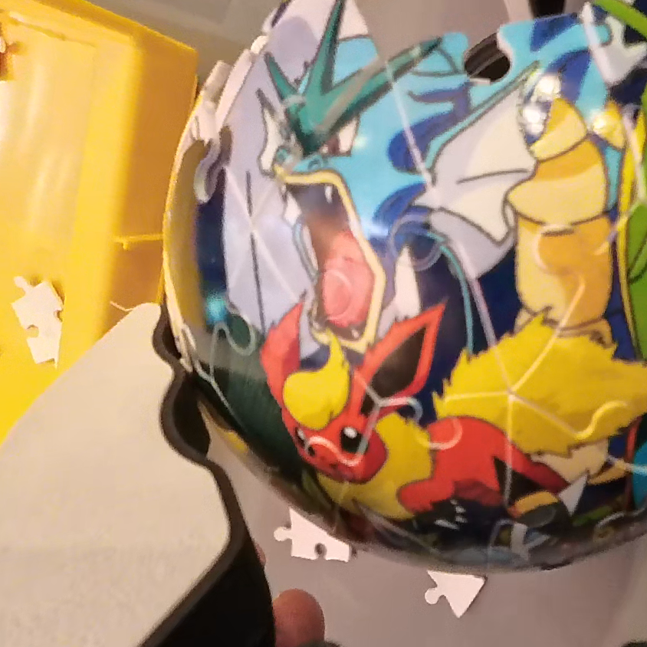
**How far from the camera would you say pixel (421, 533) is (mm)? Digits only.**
91

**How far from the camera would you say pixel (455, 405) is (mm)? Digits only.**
77

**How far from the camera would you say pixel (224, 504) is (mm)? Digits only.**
80

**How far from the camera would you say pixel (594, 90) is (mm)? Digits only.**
67

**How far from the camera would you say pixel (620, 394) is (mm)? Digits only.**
72

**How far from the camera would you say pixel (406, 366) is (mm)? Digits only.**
78

